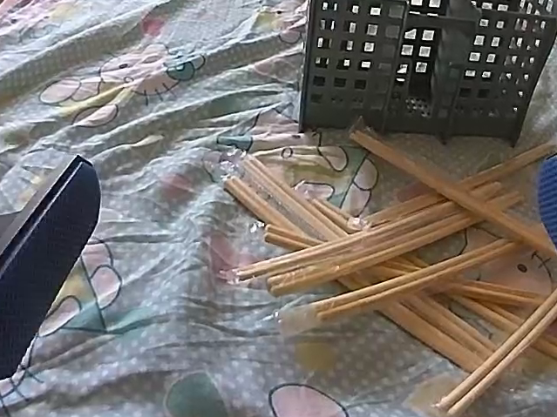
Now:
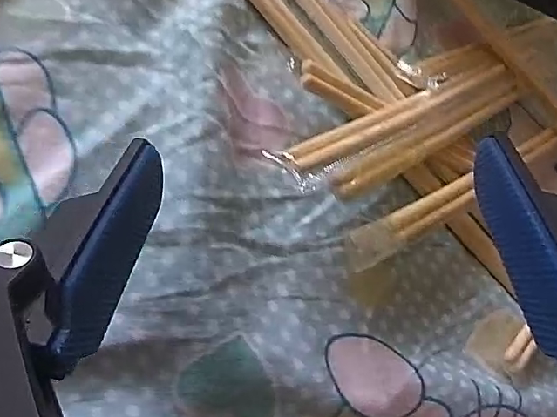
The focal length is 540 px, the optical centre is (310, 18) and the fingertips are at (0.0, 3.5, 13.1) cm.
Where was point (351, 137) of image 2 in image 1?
[288, 259]
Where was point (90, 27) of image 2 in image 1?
[134, 224]
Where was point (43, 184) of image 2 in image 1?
[101, 299]
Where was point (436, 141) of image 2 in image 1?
[372, 258]
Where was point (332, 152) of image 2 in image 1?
[270, 267]
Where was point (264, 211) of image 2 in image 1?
[236, 313]
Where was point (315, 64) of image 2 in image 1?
[275, 227]
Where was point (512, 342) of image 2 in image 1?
[445, 396]
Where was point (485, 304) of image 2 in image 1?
[423, 371]
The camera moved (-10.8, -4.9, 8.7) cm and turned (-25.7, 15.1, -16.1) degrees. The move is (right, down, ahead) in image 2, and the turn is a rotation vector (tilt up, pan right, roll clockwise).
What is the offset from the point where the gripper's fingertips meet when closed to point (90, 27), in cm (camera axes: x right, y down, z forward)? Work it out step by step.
Match in image 1: (134, 224)
Lens distortion: too large to triangulate
Estimated depth ≈ 16.3 cm
Right of the camera ≈ -7.1 cm
Down from the camera ≈ 0.3 cm
From the fingertips = (right, down, depth) - fingertips = (-7.1, 0.3, 16.3) - (0.0, 3.5, 13.1) = (-7.1, -3.2, 3.2) cm
Between the fingers? no
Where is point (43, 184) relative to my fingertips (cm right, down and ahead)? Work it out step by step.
Match in image 1: (101, 299)
Lens distortion: too large to triangulate
Estimated depth ≈ 12.7 cm
Right of the camera ≈ -7.2 cm
Down from the camera ≈ 4.5 cm
From the fingertips = (right, down, depth) - fingertips = (-7.2, 4.5, 12.7) - (0.0, 3.5, 13.1) = (-7.2, 1.0, -0.4) cm
Between the fingers? no
